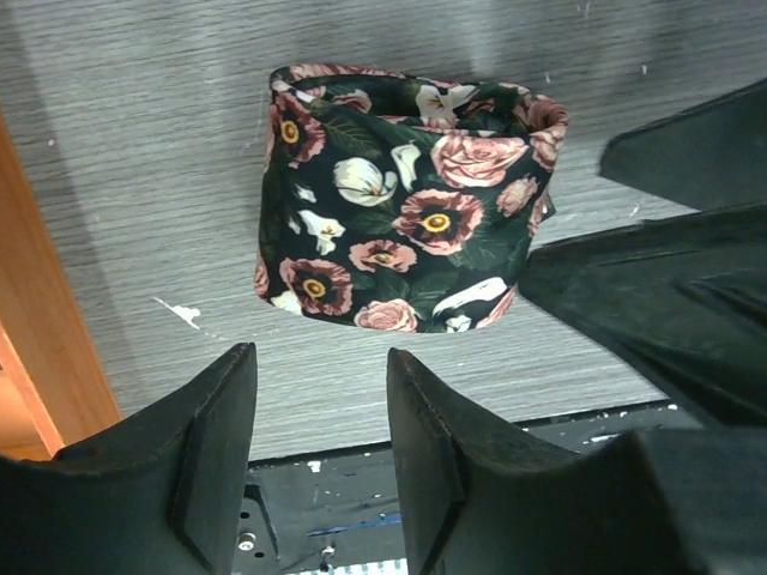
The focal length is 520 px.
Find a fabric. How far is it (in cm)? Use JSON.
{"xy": [411, 158], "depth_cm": 13.1}
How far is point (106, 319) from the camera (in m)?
0.220
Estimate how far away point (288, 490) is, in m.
0.291
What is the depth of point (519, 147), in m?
0.128
